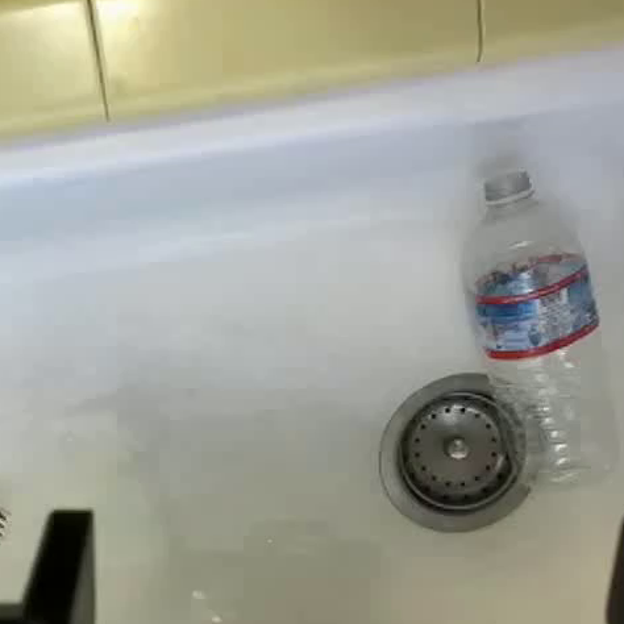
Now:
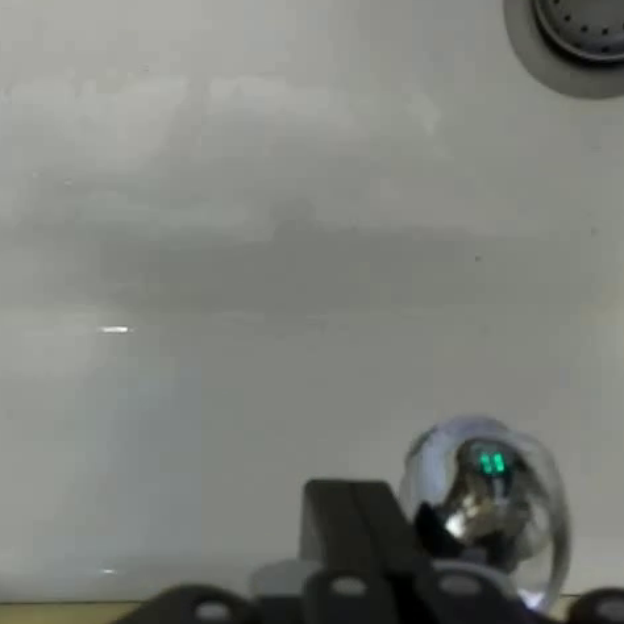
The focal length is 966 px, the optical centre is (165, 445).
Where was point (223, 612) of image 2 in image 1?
on the gripper
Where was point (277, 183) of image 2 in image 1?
[246, 621]
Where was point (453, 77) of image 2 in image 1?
[357, 534]
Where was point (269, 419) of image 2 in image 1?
out of view
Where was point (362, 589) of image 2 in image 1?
on the gripper
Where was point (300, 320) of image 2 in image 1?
out of view
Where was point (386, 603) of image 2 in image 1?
on the gripper
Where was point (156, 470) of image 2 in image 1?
out of view
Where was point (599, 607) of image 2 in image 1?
on the gripper
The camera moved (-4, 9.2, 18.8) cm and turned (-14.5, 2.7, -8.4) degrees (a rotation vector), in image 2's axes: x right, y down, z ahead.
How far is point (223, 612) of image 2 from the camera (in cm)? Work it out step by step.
In image 1: it moves with the camera, so can't triangulate
Depth by eye ≈ 12.0 cm
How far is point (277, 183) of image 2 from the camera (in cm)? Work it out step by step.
In image 1: (246, 621)
Lens distortion: small
With the camera's turn undone = (246, 621) rotated by (14.5, -2.7, 8.4) degrees = (191, 382)
Parallax in y = 382 − 183 = 199 px
Pixels from centre = 382 − 445 = -63 px
Depth = (focal length × move down − pixels from centre × move ahead) / parallax = (966 × 9.2 − (-63) × 18.8) / 199 = (8887.2 − (-1184.4)) / 199 = 10071.6 / 199 = 50.6 cm
